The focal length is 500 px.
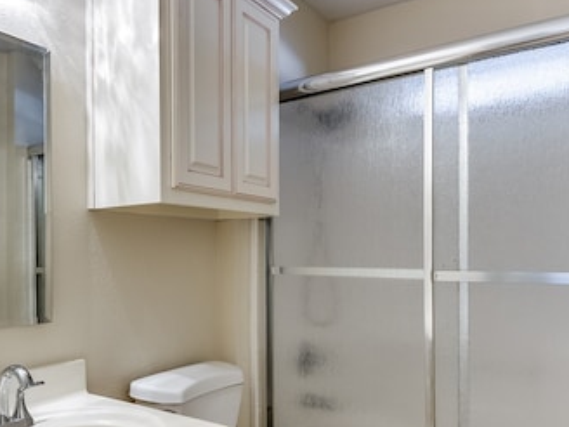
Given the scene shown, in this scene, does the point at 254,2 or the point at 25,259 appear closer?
the point at 25,259

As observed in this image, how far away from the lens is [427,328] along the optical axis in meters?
1.82

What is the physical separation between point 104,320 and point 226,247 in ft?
2.28

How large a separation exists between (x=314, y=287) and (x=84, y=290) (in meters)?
0.97

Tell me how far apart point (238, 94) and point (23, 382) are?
1.06 metres

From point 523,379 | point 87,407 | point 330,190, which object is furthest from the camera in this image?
point 330,190

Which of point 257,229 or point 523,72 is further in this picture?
point 257,229

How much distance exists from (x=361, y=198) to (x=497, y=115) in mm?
517

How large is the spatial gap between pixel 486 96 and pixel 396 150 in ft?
1.07

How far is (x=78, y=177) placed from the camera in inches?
55.6

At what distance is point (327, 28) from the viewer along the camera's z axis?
2.85 meters

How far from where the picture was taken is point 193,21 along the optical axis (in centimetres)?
145

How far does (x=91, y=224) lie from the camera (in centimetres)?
145

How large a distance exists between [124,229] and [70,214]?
8.4 inches

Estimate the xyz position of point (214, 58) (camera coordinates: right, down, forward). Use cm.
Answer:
(-22, -46, 153)

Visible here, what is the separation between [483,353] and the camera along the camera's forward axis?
5.71 ft

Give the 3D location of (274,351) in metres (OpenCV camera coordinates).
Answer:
(-0.05, 0.60, 2.10)

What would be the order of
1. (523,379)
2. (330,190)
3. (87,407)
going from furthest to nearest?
1. (330,190)
2. (523,379)
3. (87,407)

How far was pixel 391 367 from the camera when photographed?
188 centimetres

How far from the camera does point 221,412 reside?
1686 mm

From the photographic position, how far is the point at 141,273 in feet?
5.37

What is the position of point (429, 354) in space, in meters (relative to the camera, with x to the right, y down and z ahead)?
(0.50, 0.51, 1.81)

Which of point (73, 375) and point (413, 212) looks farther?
point (413, 212)
